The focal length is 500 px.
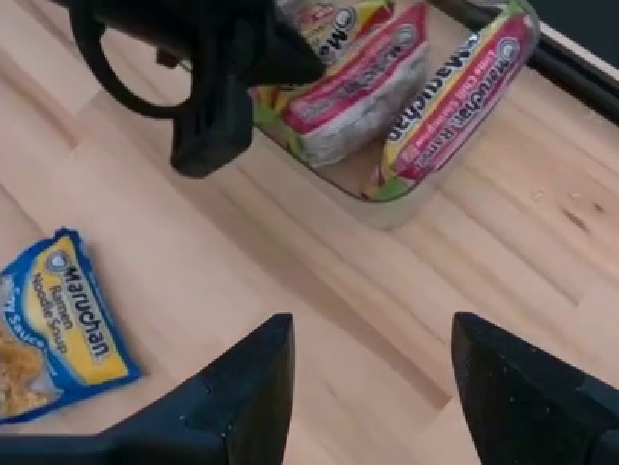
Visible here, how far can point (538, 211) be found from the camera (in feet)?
1.25

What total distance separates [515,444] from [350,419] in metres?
0.31

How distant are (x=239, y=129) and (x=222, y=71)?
0.03m

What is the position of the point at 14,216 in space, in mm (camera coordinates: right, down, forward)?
(-272, -14, 469)

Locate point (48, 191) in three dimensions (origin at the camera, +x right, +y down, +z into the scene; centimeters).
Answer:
(-24.2, -3.7, 46.9)

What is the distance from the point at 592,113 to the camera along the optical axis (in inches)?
15.49

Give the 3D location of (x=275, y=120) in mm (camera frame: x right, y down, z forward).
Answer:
(-24, -81, 361)

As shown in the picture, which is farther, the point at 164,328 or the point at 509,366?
the point at 164,328

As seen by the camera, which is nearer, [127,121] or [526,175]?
[526,175]

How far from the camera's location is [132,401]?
40.1 centimetres

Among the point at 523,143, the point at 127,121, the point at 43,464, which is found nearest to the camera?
the point at 43,464

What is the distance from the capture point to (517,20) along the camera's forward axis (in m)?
0.31

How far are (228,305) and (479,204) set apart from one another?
219mm

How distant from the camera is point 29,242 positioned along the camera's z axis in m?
0.46

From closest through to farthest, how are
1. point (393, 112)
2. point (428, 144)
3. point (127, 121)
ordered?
1. point (428, 144)
2. point (393, 112)
3. point (127, 121)

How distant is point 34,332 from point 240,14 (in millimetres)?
283

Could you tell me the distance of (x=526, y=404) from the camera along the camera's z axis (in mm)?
72

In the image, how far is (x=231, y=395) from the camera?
0.07 metres

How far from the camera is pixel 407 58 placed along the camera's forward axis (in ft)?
1.17

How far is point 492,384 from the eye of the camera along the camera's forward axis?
8.3cm

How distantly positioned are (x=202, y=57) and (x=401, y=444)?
291 mm

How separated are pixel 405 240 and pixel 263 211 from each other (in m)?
0.12

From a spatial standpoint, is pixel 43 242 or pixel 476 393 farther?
pixel 43 242
